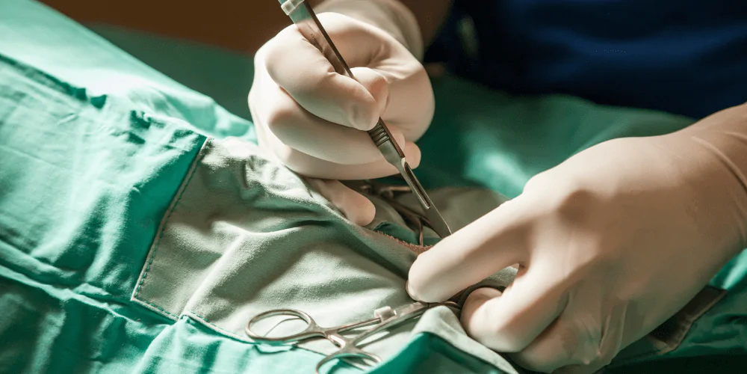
- Can you estimate how long the scissors ring handle @ 286,338 is?
1) 1.0 centimetres
2) 2.3 centimetres
3) 1.5 centimetres
4) 3.5 centimetres
- 4)
